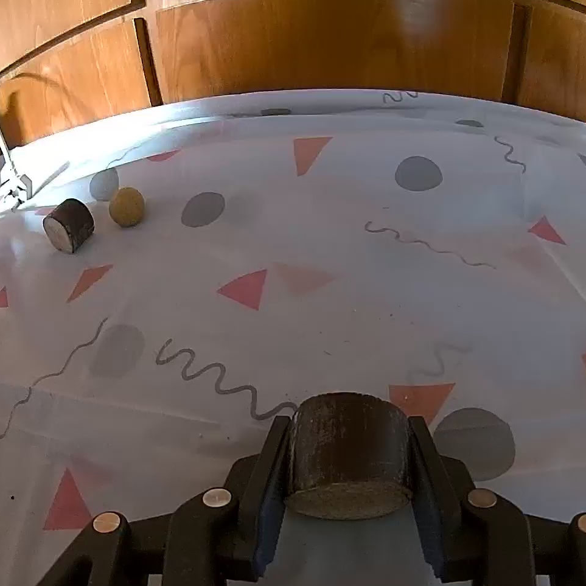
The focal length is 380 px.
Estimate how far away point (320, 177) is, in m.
0.223
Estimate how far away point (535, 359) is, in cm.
14.1
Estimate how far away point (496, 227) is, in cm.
20.4
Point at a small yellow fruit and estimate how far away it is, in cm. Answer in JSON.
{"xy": [128, 205], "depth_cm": 20.6}
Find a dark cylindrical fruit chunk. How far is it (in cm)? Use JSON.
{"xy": [350, 442], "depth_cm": 9.3}
